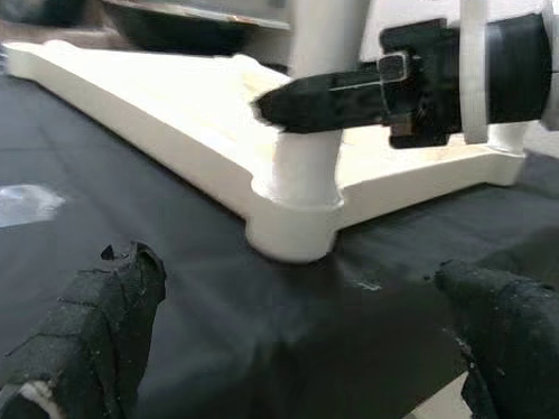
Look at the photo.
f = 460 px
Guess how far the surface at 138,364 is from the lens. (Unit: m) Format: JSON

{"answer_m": 0.085}

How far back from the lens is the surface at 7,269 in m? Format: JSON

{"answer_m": 0.210}

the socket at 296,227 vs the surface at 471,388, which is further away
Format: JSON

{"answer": "socket at 296,227"}

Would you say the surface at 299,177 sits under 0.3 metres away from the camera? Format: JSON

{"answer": true}

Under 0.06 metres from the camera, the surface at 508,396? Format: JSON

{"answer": false}

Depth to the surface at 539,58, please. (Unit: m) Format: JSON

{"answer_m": 0.195}

